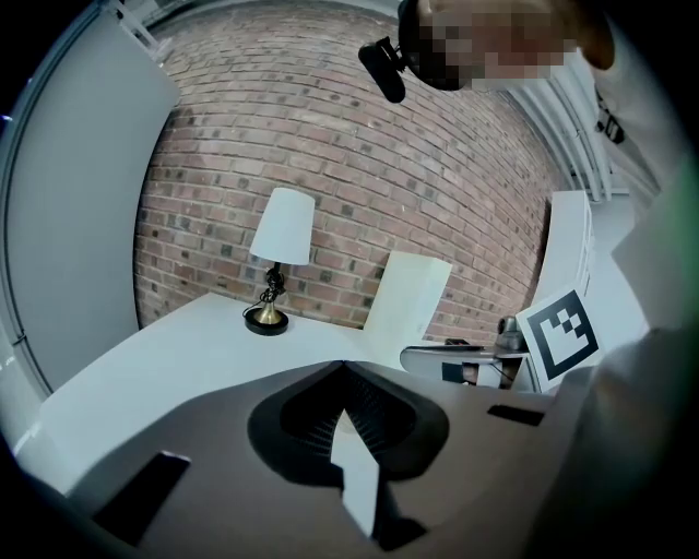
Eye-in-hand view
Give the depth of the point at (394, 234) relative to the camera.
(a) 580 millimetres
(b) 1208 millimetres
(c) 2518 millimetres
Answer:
(a)
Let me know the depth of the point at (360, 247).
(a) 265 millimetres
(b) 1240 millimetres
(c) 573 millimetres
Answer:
(c)
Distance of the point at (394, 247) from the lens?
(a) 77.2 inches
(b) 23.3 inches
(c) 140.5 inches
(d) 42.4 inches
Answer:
(b)
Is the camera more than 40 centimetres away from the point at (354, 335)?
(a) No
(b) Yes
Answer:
(b)
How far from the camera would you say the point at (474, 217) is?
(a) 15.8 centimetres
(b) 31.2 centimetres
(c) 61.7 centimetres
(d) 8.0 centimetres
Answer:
(c)
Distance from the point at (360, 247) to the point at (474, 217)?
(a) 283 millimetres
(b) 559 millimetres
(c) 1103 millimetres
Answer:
(b)
